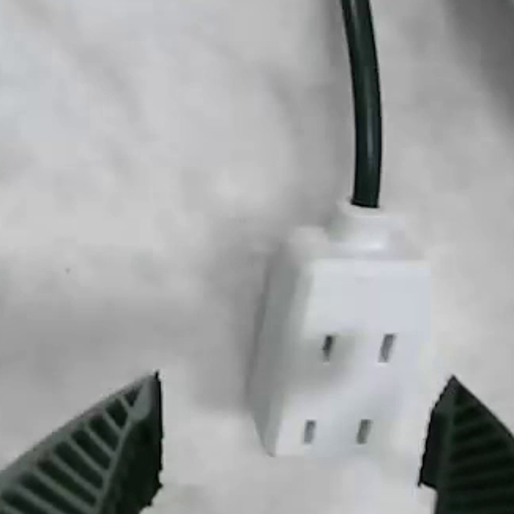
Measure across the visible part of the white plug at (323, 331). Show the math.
Physical size ~ 3.1 cm
Edge pixels: (262, 320), (420, 349)
Size in pixels = sqrt((420 - 262)**2 + (349 - 320)**2) = 161 px
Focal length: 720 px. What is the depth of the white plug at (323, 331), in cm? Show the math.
Distance from the camera = focal length * physical size / size in pixels = 720 * 3.1 / 161 = 13.9 cm
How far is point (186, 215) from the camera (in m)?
0.133
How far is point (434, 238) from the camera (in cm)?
13.8
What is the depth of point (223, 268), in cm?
13.9
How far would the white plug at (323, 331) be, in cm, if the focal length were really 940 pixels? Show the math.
Distance from the camera = focal length * physical size / size in pixels = 940 * 3.1 / 161 = 18.1 cm
